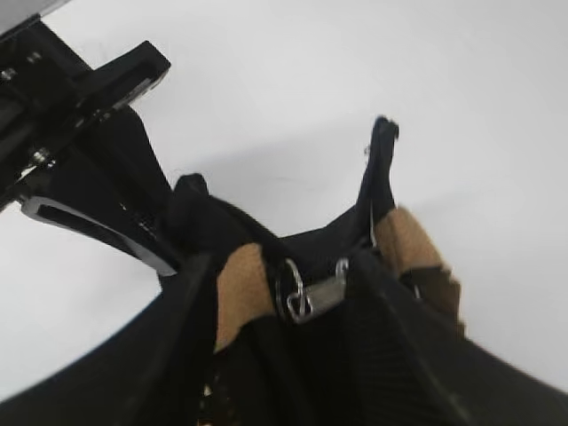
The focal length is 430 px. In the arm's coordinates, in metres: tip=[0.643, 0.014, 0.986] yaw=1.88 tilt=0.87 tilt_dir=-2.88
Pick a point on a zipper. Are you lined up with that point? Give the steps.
Zipper: pixel (311, 294)
Going straight down, the gripper lands at: (275, 308)
Gap right in the image ~ 0.012 m
Gap up in the image ~ 0.006 m
Image right, in the arm's axes = (cos(yaw), sin(yaw)) = (cos(1.88), sin(1.88)) = (-0.304, 0.953)
Image up, in the arm's axes = (-sin(yaw), cos(yaw)) = (-0.953, -0.304)
Move = gap right * image right + gap up * image up = 0.012 * (-0.304, 0.953) + 0.006 * (-0.953, -0.304) = (-0.009, 0.010) m
New position = tip + move = (0.643, 0.014) + (-0.009, 0.010) = (0.634, 0.024) m
Length of the move = sqrt((-0.009)**2 + 0.010**2) = 0.013 m
Lined up (within 0.02 m)? 0.013 < 0.02, so yes
